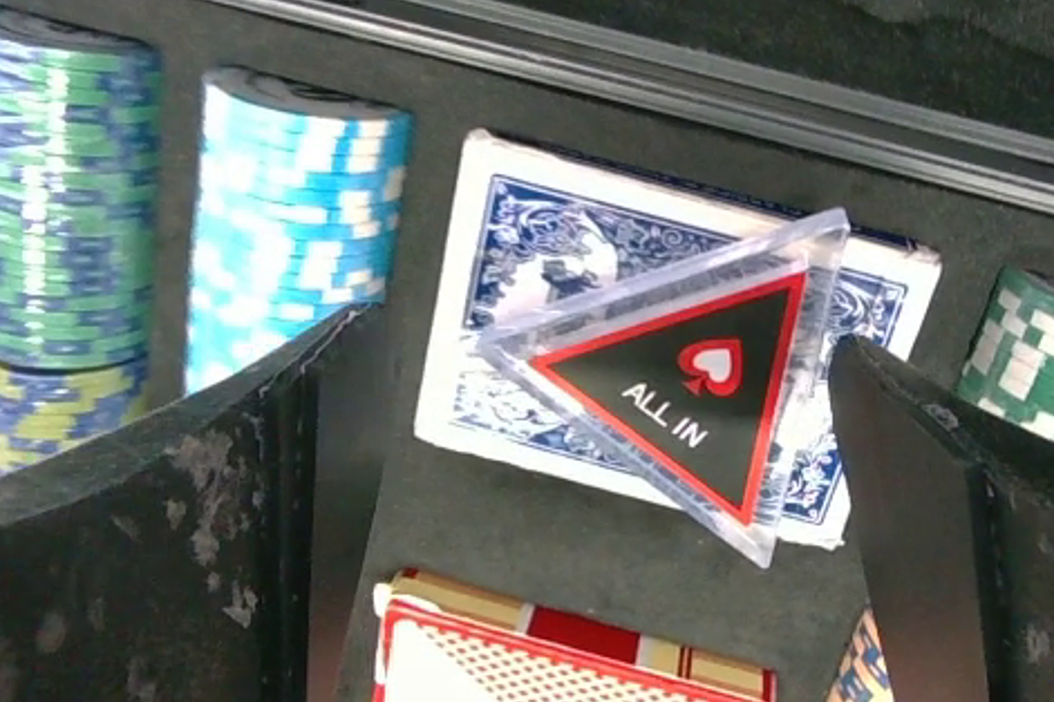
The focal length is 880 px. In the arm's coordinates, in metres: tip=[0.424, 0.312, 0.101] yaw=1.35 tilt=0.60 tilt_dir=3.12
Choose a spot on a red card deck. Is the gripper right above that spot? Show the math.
Red card deck: pixel (504, 685)
Where the gripper would land: (617, 335)
Error right in the picture ≈ -0.031 m
Error up in the picture ≈ -0.092 m
Picture right, in the arm's axes = (cos(yaw), sin(yaw)) = (cos(1.35), sin(1.35)) = (0.219, 0.976)
Picture up, in the arm's axes = (-sin(yaw), cos(yaw)) = (-0.976, 0.219)
Move = error right · picture right + error up · picture up = -0.031 · (0.219, 0.976) + (-0.092) · (-0.976, 0.219) = (0.083, -0.050) m
New position = tip + move = (0.424, 0.312) + (0.083, -0.050) = (0.507, 0.262) m
Distance to move = √(0.083² + (-0.050)²) = 0.097 m
Lined up (within 0.02 m)? 0.097 ≥ 0.02, so no
